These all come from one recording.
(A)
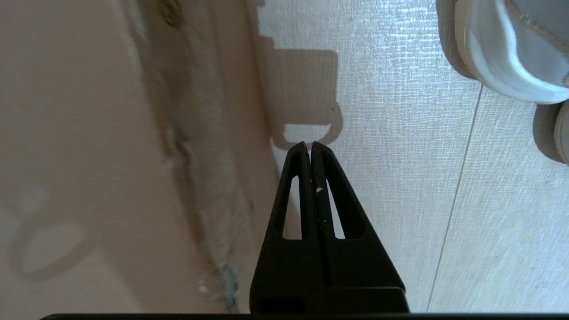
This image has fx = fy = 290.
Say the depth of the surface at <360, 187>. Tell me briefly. Estimated at 28.5 centimeters.
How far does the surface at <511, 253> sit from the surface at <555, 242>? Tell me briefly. It comes to 4.0 centimeters.
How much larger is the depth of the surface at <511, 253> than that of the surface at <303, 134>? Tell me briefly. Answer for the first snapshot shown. Close to 5.3 centimeters.
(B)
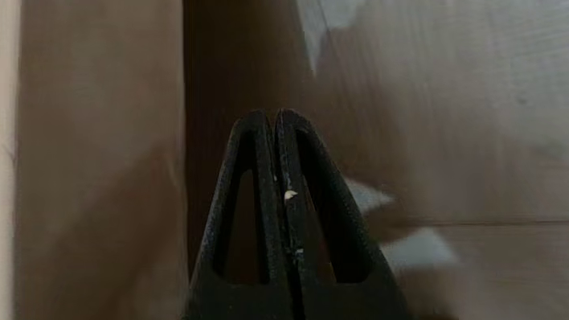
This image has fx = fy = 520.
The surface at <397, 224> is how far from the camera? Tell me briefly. Approximately 21.8 centimeters.
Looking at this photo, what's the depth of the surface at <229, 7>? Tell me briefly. 23.4 centimeters.
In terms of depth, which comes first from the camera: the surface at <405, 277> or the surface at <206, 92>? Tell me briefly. Pretty sure it's the surface at <405, 277>.
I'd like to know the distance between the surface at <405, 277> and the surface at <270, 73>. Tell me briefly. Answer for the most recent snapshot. I'd say 10.4 centimeters.
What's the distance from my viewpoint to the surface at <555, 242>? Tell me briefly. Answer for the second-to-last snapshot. About 29.6 centimeters from the camera.
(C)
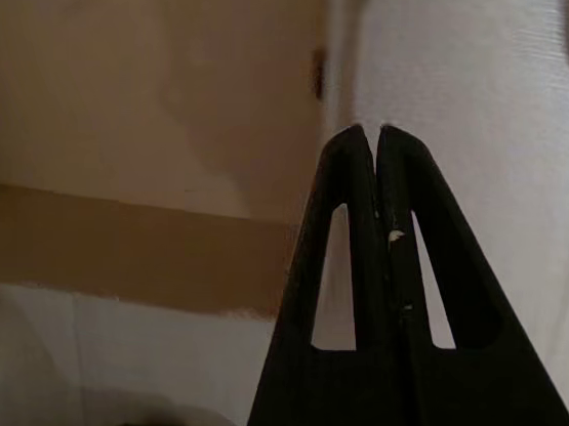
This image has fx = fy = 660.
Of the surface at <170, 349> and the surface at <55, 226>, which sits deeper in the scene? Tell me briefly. The surface at <170, 349> sits farther back.
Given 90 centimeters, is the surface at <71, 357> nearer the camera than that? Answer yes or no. Yes.
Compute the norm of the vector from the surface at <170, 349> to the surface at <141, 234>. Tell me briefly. roughly 14.9 centimeters
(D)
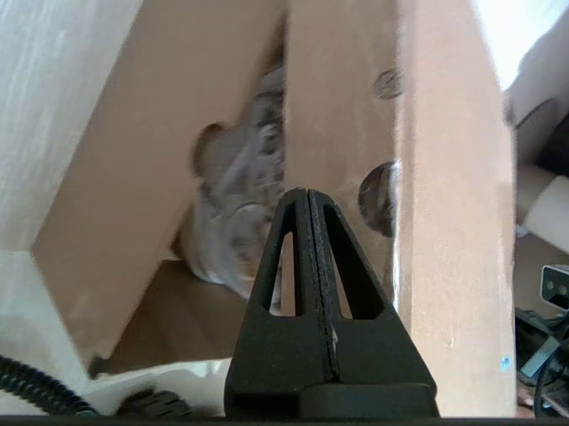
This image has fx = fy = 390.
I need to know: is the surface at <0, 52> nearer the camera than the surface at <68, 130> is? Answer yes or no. Yes.
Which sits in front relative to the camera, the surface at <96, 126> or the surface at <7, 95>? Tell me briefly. That would be the surface at <7, 95>.
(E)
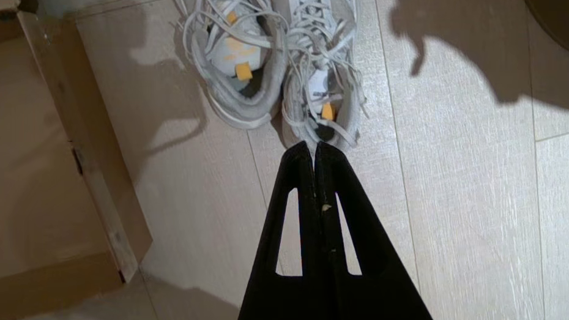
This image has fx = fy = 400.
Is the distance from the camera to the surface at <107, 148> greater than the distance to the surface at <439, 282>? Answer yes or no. No.
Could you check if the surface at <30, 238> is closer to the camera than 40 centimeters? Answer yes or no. No.
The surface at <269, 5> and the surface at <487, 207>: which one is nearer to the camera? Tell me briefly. Pretty sure it's the surface at <269, 5>.
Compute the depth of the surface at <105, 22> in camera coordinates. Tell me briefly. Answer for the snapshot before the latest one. 25.3 centimeters.
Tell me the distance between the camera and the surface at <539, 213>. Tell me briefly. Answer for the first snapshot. Around 28.0 centimeters.
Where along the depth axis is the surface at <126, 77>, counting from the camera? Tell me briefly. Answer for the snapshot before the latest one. 26.0 centimeters, roughly.
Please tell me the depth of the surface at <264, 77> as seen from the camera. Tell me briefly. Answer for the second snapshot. I'd estimate 23.4 centimeters.
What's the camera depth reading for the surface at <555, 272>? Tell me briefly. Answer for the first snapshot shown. Somewhere near 31.7 centimeters.
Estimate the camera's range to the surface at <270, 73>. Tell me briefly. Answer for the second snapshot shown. Roughly 23.2 centimeters.
